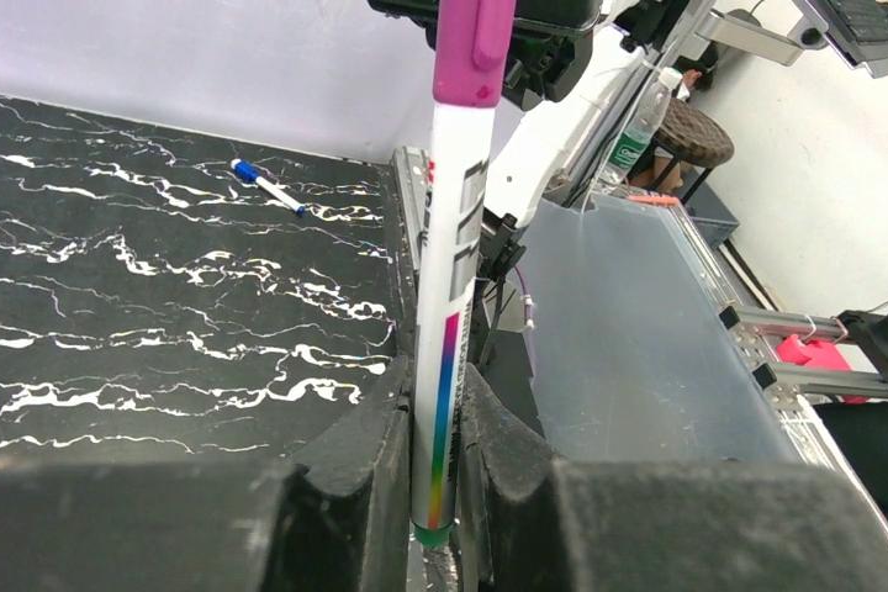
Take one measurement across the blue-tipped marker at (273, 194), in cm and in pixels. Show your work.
True size ≈ 11.2 cm
Opposite edges: (232, 162), (301, 215)
Size in the image = √((301 − 232)² + (215 − 162)²) = 87 px
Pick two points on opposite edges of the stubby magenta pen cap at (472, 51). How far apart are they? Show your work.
True size ≈ 1.0 cm
Opposite edges: (436, 48), (506, 55)
Size in the image = √((506 − 436)² + (55 − 48)²) = 70 px
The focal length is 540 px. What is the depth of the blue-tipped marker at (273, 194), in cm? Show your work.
Depth = focal length × true size / size in the image = 540 × 11.2 / 87 = 69.5 cm
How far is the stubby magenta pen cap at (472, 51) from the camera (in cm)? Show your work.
Depth = focal length × true size / size in the image = 540 × 1.0 / 70 = 7.7 cm
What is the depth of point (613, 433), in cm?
60.9
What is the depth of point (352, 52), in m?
0.698
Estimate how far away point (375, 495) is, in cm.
6.2
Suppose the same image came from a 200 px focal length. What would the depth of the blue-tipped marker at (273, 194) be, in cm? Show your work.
Depth = focal length × true size / size in the image = 200 × 11.2 / 87 = 25.7 cm
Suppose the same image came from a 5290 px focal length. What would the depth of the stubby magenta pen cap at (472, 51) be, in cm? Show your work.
Depth = focal length × true size / size in the image = 5290 × 1.0 / 70 = 75.6 cm
